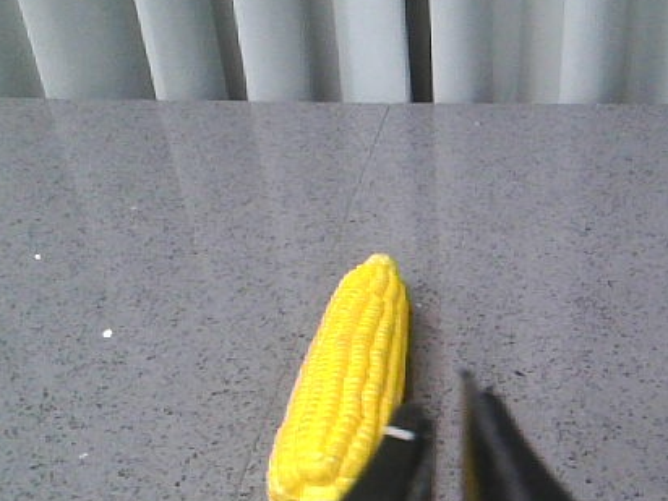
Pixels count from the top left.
the corn side-to-side offset from the fingertips: 41 mm left
the corn axial distance ahead of gripper: 193 mm
